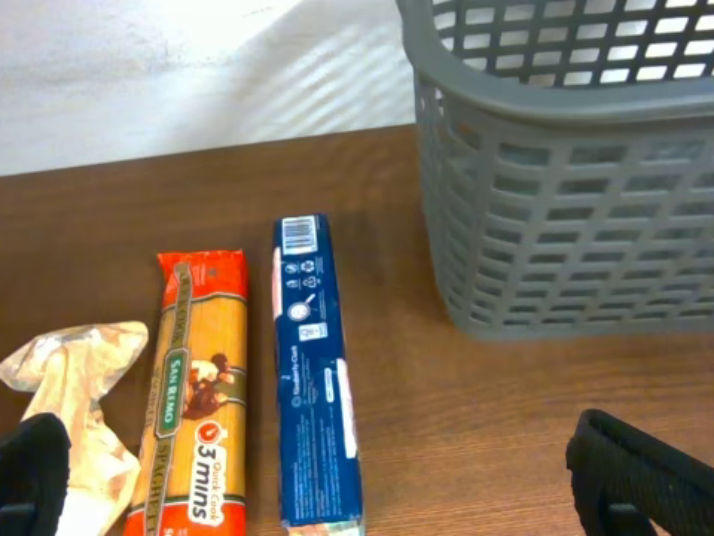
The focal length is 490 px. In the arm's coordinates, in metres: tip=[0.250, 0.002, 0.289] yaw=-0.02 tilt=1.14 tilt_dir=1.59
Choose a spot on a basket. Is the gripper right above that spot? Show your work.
Basket: at (618, 173)
Spot straight below the gripper: below the picture
Offset right in the picture ≈ 0.139 m
Offset up in the picture ≈ 0.161 m
Picture right, in the arm's axes = (cos(yaw), sin(yaw)) = (cos(-0.02), sin(-0.02)) = (1.000, -0.020)
Picture up, in the arm's axes = (-sin(yaw), cos(yaw)) = (0.020, 1.000)
Move = offset right · picture right + offset up · picture up = 0.139 · (1.000, -0.020) + 0.161 · (0.020, 1.000) = (0.142, 0.158) m
Goal = tip + move = (0.250, 0.002) + (0.142, 0.158) = (0.392, 0.160) m
Distance to move = √(0.142² + 0.158²) = 0.212 m
Lined up (within 0.02 m)? 0.212 ≥ 0.02, so no
